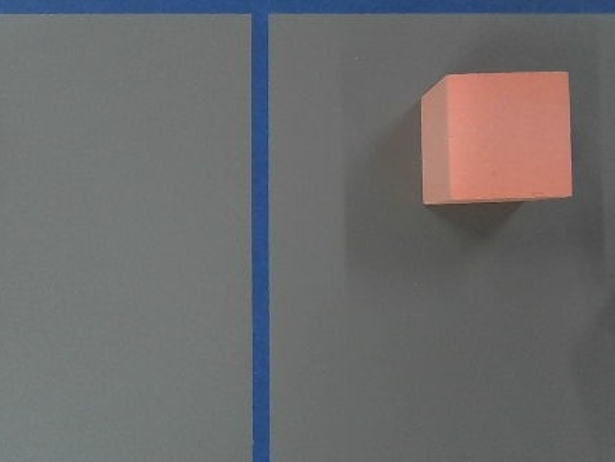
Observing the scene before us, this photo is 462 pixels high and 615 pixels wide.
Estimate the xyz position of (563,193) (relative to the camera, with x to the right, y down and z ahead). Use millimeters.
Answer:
(125, -19, 323)

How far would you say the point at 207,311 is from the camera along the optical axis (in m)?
0.38

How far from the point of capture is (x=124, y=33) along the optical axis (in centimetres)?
36.9

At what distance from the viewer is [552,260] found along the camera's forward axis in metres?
0.39

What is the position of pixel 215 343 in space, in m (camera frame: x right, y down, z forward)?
(-0.053, 0.065, 0.378)

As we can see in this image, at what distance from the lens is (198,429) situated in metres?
0.38

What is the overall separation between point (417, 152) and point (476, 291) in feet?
0.29

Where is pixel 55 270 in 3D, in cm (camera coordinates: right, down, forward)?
(-14.6, 2.3, 37.2)

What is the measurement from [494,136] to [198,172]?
0.536 feet

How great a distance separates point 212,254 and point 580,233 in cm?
21.4

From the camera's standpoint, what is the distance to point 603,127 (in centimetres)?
38.4

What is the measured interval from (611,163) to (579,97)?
1.68 inches

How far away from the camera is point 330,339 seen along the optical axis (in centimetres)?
38.1

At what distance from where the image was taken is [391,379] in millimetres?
384

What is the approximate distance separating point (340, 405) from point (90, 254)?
0.17m

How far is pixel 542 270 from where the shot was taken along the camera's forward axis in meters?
0.39

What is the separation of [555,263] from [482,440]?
0.11 meters

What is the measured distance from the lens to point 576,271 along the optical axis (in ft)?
1.27
